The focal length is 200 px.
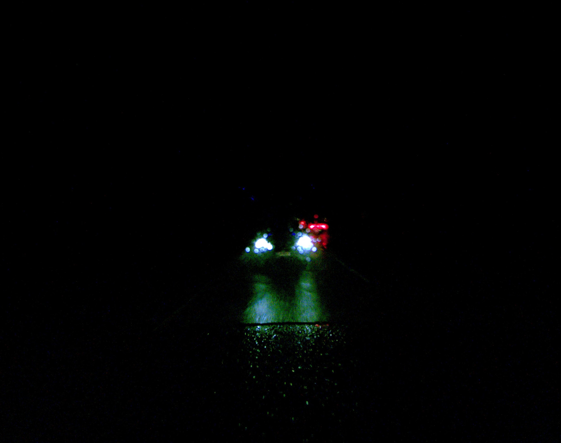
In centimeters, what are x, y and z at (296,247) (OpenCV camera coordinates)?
(49, 77, 642)

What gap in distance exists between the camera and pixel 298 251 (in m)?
6.39

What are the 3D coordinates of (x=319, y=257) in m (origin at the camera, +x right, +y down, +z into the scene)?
(1.75, 1.52, 8.94)

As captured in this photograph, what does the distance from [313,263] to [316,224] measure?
42.3ft

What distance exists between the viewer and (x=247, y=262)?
8.14 m

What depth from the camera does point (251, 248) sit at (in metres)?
11.6

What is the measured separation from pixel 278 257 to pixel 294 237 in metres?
1.18

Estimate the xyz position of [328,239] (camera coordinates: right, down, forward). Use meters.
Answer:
(3.89, 1.30, 16.52)

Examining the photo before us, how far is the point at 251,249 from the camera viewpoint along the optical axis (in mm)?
11141

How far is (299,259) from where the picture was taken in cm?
648

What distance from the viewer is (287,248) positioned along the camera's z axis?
6388 mm

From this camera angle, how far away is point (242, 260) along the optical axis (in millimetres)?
8510

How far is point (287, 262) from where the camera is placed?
6398mm

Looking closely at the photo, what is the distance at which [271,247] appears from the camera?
6.41m
